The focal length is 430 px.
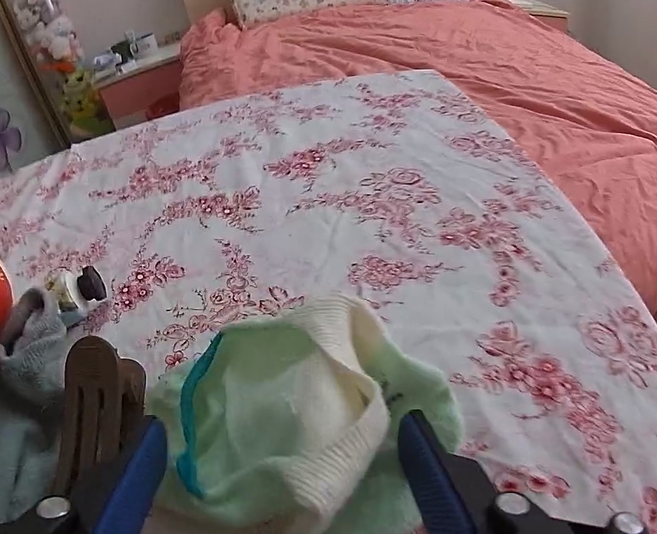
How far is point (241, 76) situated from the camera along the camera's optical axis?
1140mm

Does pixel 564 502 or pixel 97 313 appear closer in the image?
pixel 564 502

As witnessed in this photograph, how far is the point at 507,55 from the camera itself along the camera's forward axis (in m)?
1.131

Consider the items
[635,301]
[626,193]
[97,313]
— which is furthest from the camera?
[626,193]

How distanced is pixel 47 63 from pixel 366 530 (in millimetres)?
2253

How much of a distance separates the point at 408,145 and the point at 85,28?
84.86 inches

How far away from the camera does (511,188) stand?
0.214m

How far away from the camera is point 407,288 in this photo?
0.172 metres

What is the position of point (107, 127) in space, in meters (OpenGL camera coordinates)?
(-1.068, 0.724, -1.851)

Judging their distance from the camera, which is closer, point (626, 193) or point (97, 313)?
point (97, 313)

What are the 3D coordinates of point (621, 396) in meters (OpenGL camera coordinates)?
(0.109, -0.043, -0.126)

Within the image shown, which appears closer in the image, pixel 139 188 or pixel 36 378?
pixel 36 378

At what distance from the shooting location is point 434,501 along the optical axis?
79 millimetres

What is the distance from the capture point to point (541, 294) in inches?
6.40

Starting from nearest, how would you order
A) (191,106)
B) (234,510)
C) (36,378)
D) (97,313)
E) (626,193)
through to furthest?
(234,510) < (36,378) < (97,313) < (626,193) < (191,106)

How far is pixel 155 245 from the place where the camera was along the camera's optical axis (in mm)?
210

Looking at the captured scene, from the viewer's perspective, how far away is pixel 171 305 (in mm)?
178

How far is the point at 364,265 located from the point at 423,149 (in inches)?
4.09

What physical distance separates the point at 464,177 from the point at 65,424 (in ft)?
0.722

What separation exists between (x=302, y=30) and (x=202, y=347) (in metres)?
1.565

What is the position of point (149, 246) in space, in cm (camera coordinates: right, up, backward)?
(-9.3, 1.2, -21.0)

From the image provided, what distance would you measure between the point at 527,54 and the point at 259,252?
1.341 metres

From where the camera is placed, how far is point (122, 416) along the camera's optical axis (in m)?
0.127
